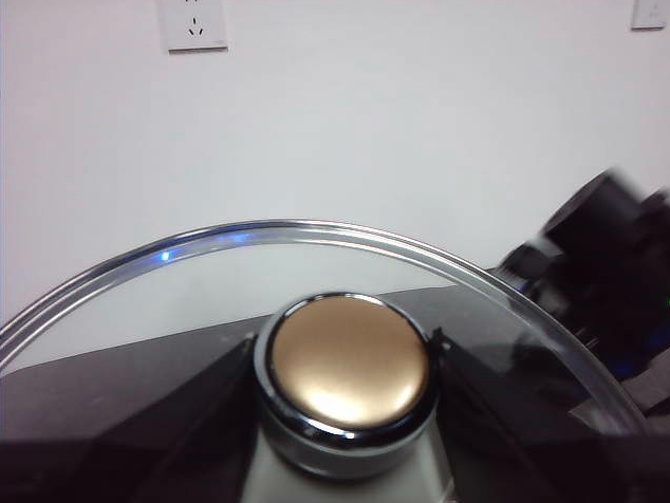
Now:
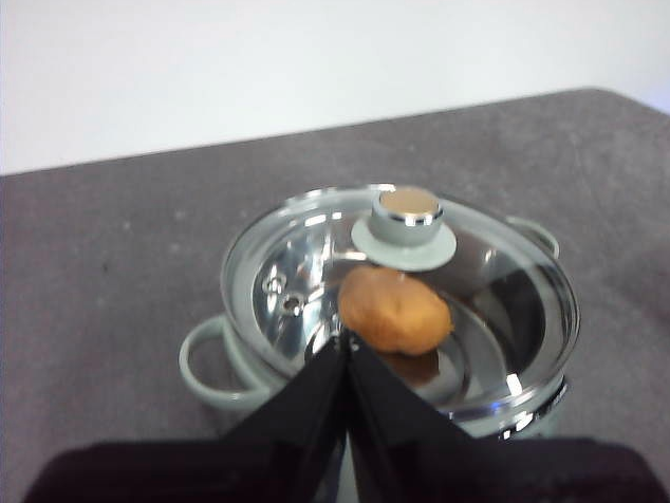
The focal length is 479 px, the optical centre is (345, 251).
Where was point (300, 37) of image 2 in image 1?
[370, 223]
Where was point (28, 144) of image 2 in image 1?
[149, 317]
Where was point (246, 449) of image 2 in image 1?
on the gripper
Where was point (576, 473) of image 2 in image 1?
on the gripper
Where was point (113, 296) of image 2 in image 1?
hidden
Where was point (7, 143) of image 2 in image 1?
[134, 317]
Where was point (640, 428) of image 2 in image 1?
out of view
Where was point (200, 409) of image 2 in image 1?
out of view
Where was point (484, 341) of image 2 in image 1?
out of view
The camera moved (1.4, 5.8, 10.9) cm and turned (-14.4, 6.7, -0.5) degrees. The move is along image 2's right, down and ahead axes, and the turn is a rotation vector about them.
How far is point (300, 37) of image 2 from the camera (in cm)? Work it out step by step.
Match in image 1: (370, 223)
Lens distortion: small
Corrected for the turn = (370, 223) rotated by (14.4, -6.7, 0.5) degrees = (314, 97)
Parallax in y = 97 - 37 = 60 px
Pixels from centre = 97 - 251 = -154 px
Depth = (focal length * move down - pixels from centre * move ahead) / parallax = (479 * 5.8 - (-154) * 10.9) / 60 = (2778.2 - (-1678.6)) / 60 = 4456.8 / 60 = 74.3 cm
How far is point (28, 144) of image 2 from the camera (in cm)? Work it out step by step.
Match in image 1: (149, 317)
Lens distortion: small
Corrected for the turn = (149, 317) rotated by (14.4, -6.7, 0.5) degrees = (80, 194)
Parallax in x = 80 - 28 = 52 px
Pixels from centre = 80 - 345 = -265 px
Depth = (focal length * move right - pixels from centre * move ahead) / parallax = (479 * 1.4 - (-265) * 10.9) / 52 = (670.6 - (-2888.5)) / 52 = 3559.1 / 52 = 68.4 cm
